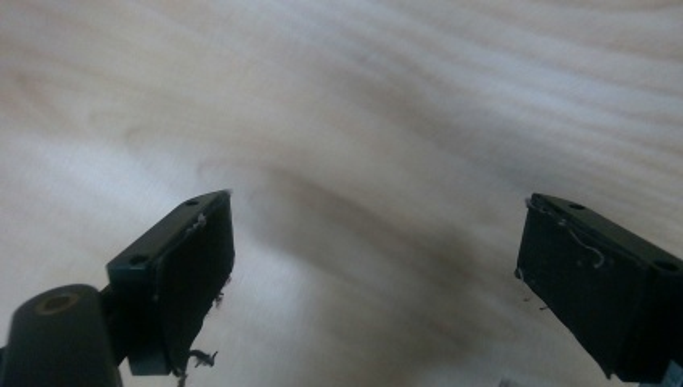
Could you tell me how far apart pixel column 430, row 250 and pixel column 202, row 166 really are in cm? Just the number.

8.6

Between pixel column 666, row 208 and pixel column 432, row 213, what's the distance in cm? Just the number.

7.9

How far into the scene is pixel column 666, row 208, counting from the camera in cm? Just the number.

11.8

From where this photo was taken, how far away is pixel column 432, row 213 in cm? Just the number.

12.2

